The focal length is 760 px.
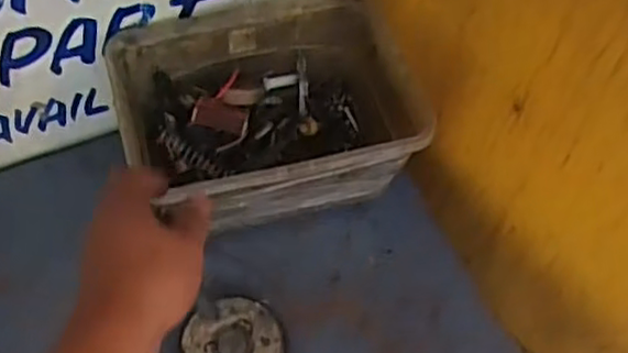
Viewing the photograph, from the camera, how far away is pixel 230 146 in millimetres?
728

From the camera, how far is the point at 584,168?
665 millimetres

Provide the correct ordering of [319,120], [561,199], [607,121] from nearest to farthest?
1. [607,121]
2. [561,199]
3. [319,120]

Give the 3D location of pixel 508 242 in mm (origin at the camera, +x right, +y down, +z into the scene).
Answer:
(209, 71, 824)

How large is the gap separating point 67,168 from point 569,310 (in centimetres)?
54.6

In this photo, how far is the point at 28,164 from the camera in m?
0.79

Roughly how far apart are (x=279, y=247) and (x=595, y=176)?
11.57 inches

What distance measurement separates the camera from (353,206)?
29.48 inches

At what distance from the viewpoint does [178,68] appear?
2.451 ft

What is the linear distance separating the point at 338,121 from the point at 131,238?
0.41 metres

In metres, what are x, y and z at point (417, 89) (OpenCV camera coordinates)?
(0.091, -0.076, 0.676)

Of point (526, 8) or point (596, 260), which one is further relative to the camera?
point (596, 260)

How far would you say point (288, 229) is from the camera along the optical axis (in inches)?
29.30

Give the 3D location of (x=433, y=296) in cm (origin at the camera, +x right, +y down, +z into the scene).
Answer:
(11.5, 11.6, 73.4)

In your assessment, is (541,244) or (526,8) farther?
(541,244)

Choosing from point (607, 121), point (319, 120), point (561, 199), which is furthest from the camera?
point (319, 120)

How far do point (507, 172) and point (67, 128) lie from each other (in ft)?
1.49

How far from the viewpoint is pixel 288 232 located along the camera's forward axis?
0.74m

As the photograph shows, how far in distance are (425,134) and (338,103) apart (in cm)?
14.9

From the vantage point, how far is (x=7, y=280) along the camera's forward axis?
71.8 cm

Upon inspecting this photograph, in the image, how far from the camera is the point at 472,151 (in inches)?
31.12

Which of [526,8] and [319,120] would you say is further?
[319,120]

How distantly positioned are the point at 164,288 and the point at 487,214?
49.6 cm
